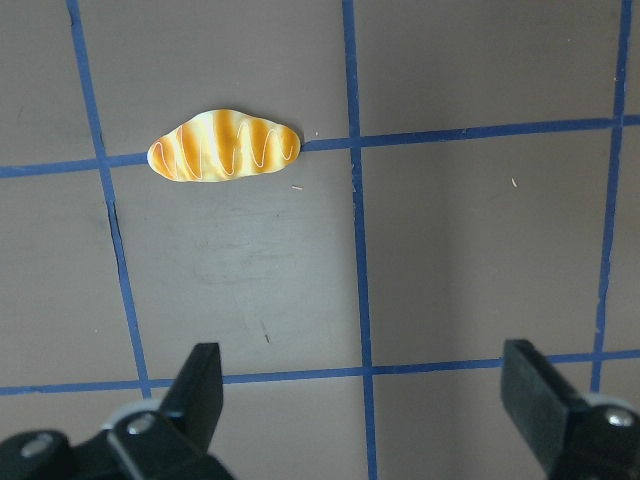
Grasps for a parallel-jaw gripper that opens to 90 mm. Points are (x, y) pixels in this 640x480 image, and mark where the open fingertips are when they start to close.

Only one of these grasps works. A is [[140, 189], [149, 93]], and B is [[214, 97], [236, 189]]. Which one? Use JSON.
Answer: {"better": "B", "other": "slips"}

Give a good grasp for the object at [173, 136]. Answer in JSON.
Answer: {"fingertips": [[220, 97], [231, 189]]}

